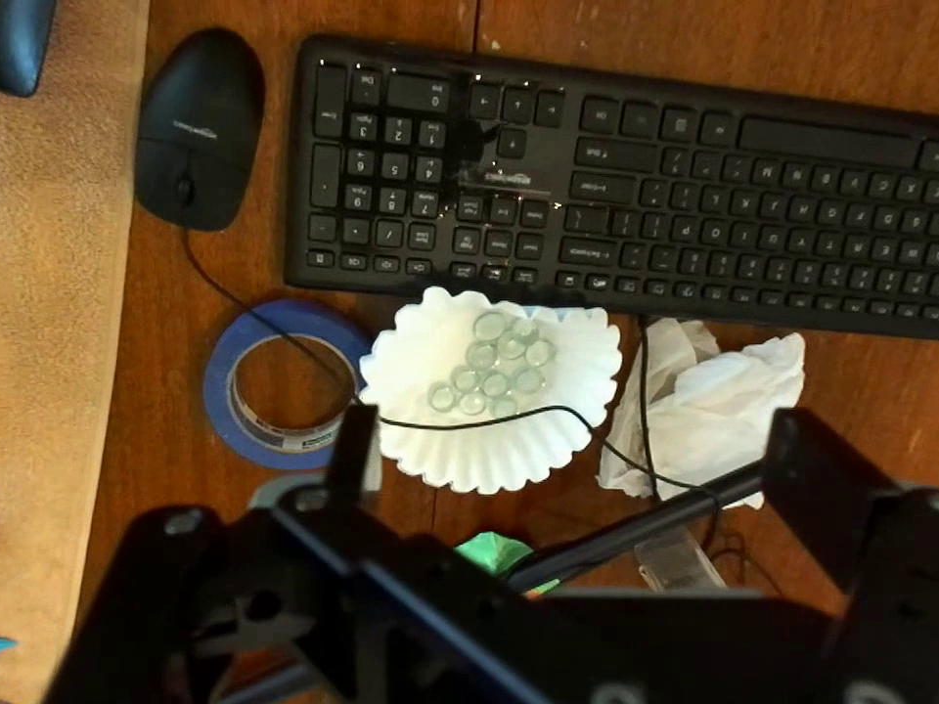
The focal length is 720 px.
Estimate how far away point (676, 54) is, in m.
0.41
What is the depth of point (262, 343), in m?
0.44
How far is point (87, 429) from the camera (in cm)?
45.6
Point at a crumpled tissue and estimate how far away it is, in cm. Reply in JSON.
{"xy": [708, 411], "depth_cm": 48.3}
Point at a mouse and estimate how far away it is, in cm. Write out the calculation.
Position in the image: (200, 128)
Edge pixels: (139, 118), (258, 138)
Size in the image = √((258 - 139)² + (138 - 118)²) = 121 px
Actual size ≈ 6.1 cm
Distance from the camera = focal length × actual size / size in the image = 720 × 6.1 / 121 = 36.3 cm
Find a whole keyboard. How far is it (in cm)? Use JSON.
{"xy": [742, 199], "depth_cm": 42.8}
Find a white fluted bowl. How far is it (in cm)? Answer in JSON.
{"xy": [493, 454], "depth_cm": 47.3}
